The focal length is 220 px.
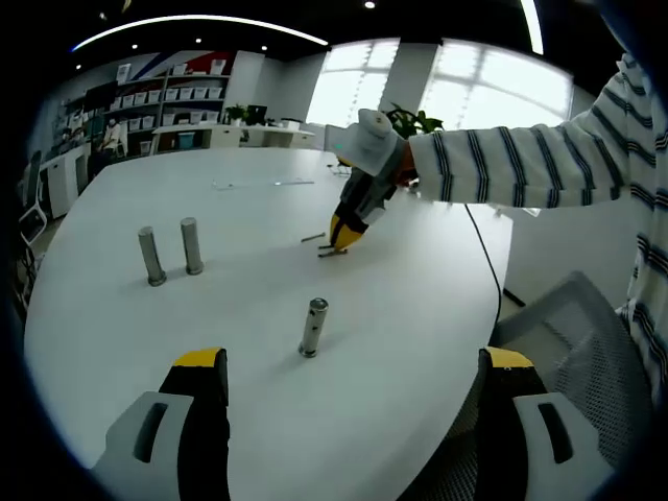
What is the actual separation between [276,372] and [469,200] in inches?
11.35

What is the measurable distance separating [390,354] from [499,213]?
1635mm

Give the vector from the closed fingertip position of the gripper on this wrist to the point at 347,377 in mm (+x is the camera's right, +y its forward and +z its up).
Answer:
(-5, 57, -48)

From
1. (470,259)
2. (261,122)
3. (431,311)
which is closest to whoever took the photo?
(431,311)

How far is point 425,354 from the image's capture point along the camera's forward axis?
0.702 feet

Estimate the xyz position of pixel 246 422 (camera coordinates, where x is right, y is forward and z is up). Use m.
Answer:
(-0.074, 0.114, -0.121)

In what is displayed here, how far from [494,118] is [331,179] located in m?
2.26

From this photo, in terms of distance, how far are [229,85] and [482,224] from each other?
5.25 m

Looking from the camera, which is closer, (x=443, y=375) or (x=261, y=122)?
(x=443, y=375)

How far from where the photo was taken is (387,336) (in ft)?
0.73

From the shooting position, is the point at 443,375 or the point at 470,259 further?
the point at 470,259

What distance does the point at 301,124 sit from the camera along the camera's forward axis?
373.9 centimetres

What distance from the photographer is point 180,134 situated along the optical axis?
9.550 ft

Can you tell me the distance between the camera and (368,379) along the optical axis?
175 mm

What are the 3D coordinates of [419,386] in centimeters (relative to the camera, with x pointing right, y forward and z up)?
(6.7, 17.8, -12.5)

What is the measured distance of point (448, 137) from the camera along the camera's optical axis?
22.5 cm

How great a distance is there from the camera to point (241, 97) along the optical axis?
11.702 ft

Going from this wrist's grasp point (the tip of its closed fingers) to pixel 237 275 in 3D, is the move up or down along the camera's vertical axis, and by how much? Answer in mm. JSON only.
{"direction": "up", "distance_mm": 36}

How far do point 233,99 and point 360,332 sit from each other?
5.40m

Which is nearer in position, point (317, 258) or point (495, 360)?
point (495, 360)

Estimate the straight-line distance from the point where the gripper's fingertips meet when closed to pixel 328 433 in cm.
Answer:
7.7

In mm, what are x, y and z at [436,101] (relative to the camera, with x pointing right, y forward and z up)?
(1058, 2044, 1857)

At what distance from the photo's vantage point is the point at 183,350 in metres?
0.14

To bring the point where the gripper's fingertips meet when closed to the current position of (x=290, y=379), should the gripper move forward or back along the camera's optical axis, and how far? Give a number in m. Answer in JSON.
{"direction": "forward", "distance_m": 0.041}

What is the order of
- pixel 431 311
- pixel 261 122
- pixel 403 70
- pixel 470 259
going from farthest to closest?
pixel 261 122 → pixel 403 70 → pixel 470 259 → pixel 431 311

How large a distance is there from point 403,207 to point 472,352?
506mm

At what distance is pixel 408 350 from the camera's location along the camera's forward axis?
214 mm
